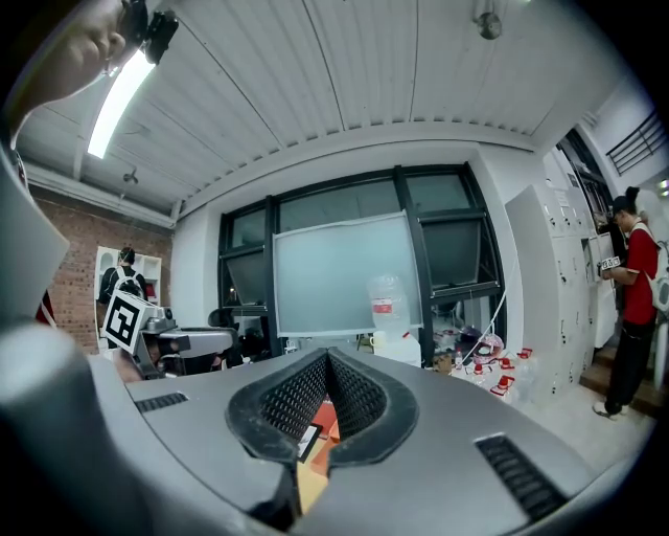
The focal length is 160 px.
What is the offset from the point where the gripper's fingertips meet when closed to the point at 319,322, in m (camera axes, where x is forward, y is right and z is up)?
(1.565, -0.139, -0.525)

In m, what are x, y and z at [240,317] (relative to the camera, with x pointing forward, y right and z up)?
(1.962, -1.266, -0.660)

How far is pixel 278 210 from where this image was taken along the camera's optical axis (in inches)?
80.12

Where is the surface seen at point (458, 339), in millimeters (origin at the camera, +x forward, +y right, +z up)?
(1504, 1492, -830)

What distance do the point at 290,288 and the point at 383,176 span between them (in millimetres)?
1725

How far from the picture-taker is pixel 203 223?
192.1 cm

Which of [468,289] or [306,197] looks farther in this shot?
[306,197]

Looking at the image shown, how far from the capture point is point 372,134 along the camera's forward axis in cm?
133.8

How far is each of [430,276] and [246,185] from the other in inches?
93.44

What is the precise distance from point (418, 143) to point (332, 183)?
1076 mm

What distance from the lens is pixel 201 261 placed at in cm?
182.7

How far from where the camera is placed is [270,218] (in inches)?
74.03

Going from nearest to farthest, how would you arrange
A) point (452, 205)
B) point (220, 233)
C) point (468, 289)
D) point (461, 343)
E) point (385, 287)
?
1. point (385, 287)
2. point (468, 289)
3. point (461, 343)
4. point (452, 205)
5. point (220, 233)

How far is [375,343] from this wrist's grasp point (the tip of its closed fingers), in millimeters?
994

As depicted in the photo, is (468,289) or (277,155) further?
(277,155)

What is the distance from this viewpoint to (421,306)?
4.582 ft

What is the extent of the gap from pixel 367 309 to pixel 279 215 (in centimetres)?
164.3

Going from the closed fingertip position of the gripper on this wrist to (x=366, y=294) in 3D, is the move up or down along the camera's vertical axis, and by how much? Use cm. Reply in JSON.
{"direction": "down", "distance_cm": 20.4}

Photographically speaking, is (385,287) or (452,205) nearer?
(385,287)

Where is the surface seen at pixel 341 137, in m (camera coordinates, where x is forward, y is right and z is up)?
(1.407, 0.091, 1.413)

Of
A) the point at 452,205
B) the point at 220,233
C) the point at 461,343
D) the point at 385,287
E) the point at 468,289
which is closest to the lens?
the point at 385,287

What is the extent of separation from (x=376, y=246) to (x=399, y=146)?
111.0cm

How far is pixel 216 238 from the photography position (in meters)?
2.07

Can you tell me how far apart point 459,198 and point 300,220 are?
6.696 ft

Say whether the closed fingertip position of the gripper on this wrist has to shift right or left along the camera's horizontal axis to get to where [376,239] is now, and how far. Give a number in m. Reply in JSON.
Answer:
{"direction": "right", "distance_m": 0.476}

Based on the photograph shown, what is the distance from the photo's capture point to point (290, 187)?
1866mm

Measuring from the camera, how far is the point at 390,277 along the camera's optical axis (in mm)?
1032
